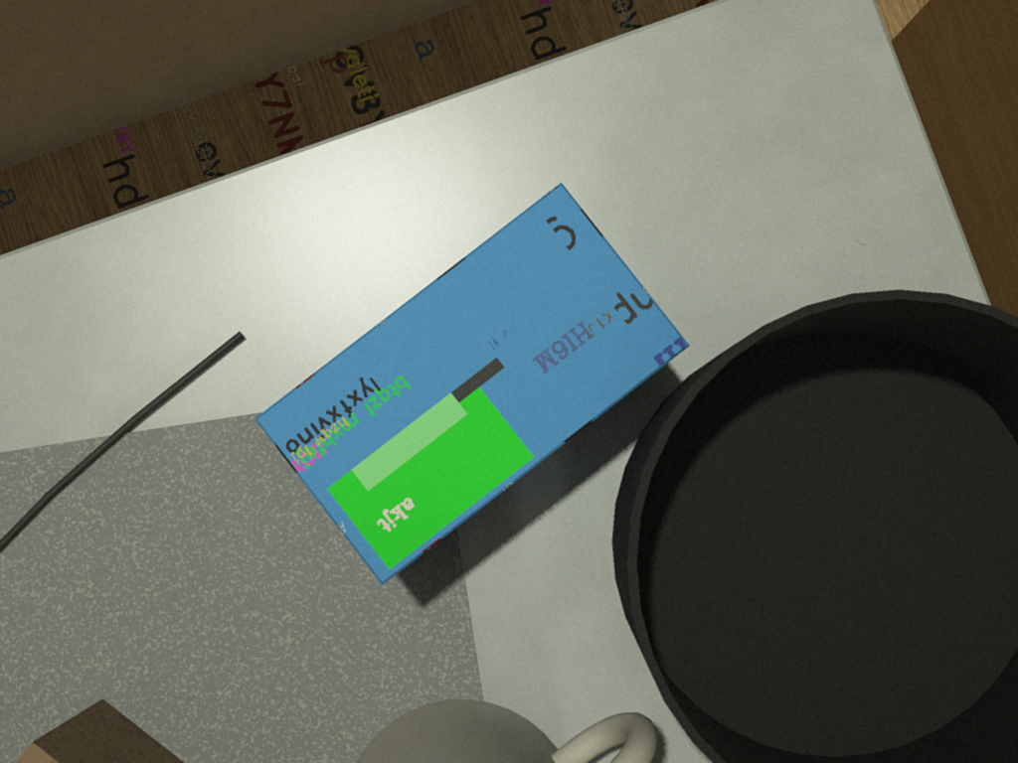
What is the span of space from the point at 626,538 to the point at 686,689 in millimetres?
106

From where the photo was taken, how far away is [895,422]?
1.671ft

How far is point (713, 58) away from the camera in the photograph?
1.707 ft

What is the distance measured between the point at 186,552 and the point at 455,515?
0.129 metres

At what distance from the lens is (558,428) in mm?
439

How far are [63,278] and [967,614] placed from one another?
0.365 metres

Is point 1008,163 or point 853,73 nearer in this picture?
point 853,73

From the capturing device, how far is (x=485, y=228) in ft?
1.697

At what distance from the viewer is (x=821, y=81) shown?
20.47 inches

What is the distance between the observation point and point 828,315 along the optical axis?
1.471 ft

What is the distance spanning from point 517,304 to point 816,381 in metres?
0.135

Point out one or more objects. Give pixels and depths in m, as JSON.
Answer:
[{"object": "box", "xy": [471, 382], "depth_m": 0.439}]

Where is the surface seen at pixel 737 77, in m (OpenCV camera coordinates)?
(0.088, -0.117, 0.520)

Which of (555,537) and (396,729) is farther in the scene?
(555,537)

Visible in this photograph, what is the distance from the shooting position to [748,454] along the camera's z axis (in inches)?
20.03

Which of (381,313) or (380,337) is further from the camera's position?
(381,313)

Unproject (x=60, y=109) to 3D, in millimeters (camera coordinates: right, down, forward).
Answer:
(-368, -223, 1106)

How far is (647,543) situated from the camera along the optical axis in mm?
507
